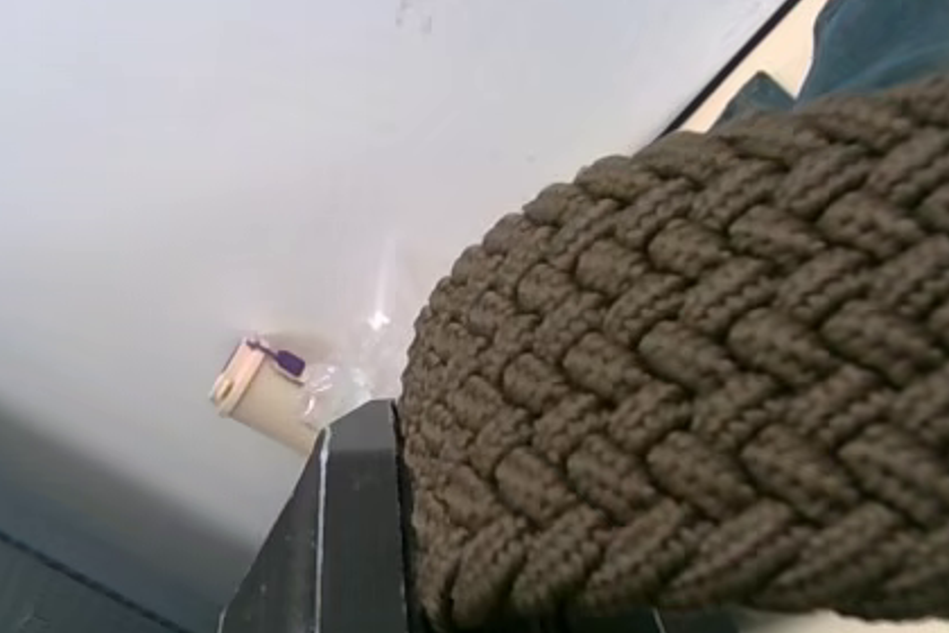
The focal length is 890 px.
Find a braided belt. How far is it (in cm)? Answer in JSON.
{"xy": [755, 441], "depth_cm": 5.9}
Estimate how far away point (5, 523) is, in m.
1.00
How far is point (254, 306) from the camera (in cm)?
85.0
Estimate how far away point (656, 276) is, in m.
0.06
